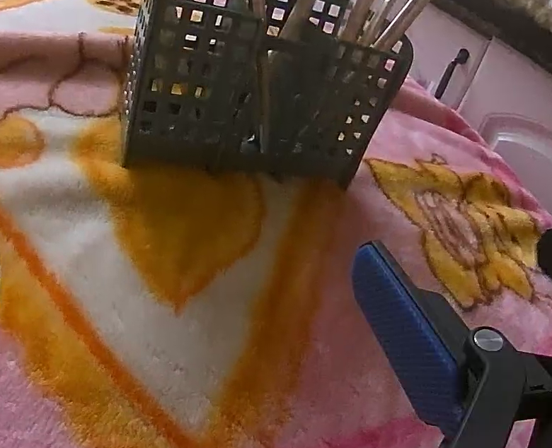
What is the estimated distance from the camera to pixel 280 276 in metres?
0.240

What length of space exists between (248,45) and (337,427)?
20.3 cm

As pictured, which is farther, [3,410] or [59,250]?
[59,250]

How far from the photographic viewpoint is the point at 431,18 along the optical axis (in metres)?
0.649

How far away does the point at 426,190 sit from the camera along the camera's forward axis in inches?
15.02

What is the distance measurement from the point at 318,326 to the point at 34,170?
6.97 inches

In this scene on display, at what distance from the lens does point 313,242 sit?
0.890 feet

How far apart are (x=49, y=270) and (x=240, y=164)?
15.0 centimetres

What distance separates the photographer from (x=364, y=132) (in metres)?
0.307

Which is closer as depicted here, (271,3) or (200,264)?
(200,264)

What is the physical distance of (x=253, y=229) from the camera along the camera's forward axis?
0.259 meters

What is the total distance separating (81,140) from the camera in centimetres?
25.2

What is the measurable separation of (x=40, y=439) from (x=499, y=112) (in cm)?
65.2

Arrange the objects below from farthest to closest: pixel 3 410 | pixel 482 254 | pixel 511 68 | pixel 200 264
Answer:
pixel 511 68 > pixel 482 254 > pixel 200 264 > pixel 3 410

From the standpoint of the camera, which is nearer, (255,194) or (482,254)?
(255,194)

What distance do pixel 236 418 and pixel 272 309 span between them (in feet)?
0.212

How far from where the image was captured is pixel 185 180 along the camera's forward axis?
266 mm

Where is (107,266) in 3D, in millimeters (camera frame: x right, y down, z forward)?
(-78, 22, 197)

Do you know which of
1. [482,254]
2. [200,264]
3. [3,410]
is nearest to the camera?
[3,410]

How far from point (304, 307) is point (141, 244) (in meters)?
0.091

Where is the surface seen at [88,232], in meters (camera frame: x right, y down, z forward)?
(-0.093, 0.007, 0.206)

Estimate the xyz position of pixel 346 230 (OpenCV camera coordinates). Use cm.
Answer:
(4.8, 0.6, 29.3)

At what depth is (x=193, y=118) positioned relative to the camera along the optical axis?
25.4cm
